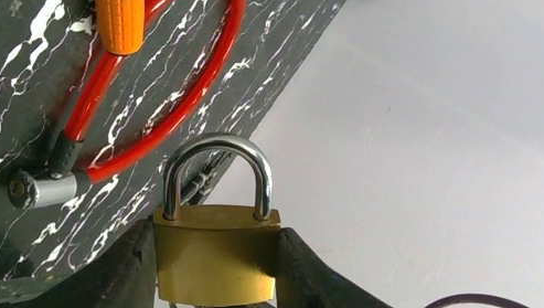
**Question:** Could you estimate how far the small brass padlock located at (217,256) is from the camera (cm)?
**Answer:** 13.7cm, roughly.

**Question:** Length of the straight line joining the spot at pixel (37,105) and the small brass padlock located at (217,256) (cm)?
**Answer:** Around 18.9cm, point to point.

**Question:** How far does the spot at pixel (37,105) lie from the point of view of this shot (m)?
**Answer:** I'd estimate 0.269m.

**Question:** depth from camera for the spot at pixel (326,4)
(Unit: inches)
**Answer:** It's roughly 27.7in from the lens.

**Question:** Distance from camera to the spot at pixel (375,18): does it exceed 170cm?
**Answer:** no

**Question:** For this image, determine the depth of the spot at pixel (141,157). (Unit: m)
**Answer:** It's 0.412m away.

